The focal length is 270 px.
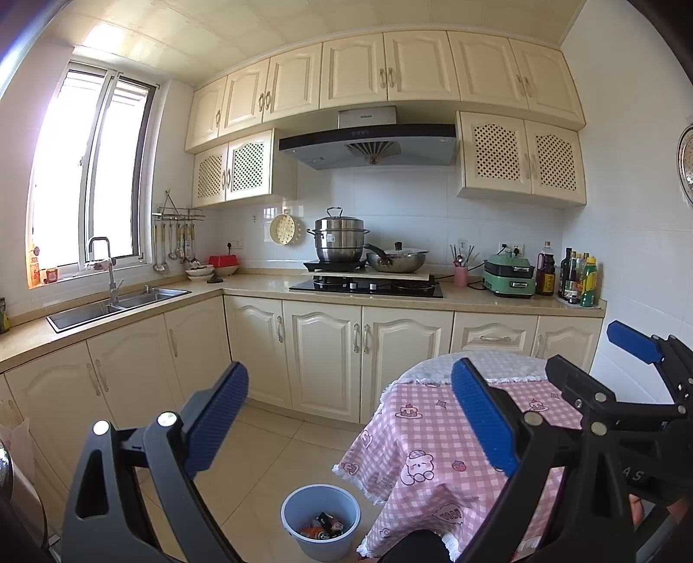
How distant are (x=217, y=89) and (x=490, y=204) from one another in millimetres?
2069

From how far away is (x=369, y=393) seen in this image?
1254 millimetres

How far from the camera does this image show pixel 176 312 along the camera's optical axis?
3.502 ft

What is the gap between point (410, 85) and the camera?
1.036m

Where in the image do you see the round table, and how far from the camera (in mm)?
(433, 438), 409 mm

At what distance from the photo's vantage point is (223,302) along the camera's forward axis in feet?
4.627

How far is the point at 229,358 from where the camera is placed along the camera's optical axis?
4.821ft

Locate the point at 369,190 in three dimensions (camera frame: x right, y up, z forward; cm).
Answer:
(13.4, 64.1, 163.2)

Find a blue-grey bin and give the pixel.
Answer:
(303,547)

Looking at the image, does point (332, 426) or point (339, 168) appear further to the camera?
point (339, 168)

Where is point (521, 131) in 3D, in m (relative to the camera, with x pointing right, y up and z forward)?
(0.924, 0.848, 1.015)

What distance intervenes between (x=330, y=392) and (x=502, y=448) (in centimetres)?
134.3

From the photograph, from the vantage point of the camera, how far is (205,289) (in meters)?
1.342

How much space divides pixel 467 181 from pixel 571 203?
0.664m

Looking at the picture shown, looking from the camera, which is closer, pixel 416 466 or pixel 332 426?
pixel 416 466

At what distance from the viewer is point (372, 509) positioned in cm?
81.9

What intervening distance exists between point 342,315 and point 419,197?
902 millimetres

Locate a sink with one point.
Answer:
(117, 305)

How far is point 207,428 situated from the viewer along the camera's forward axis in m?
0.080

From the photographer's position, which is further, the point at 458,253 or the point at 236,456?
the point at 458,253
